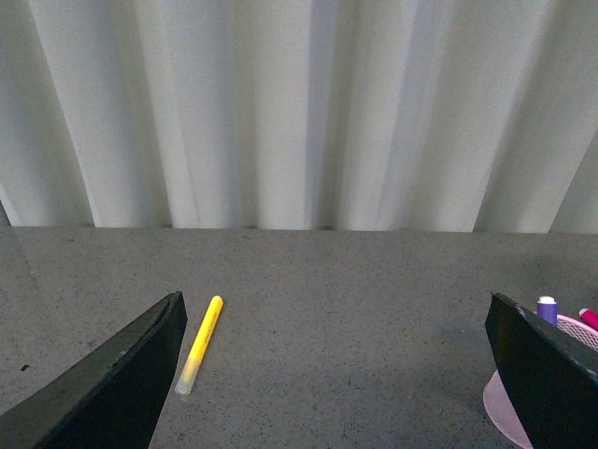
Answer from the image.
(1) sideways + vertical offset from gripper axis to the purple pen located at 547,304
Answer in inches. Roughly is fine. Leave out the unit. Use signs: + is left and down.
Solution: [-9, 6]
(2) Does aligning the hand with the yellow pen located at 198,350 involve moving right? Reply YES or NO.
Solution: NO
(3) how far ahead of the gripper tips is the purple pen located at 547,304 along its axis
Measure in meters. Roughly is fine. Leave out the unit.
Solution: 0.18
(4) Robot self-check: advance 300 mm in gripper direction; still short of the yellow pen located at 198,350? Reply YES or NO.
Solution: NO
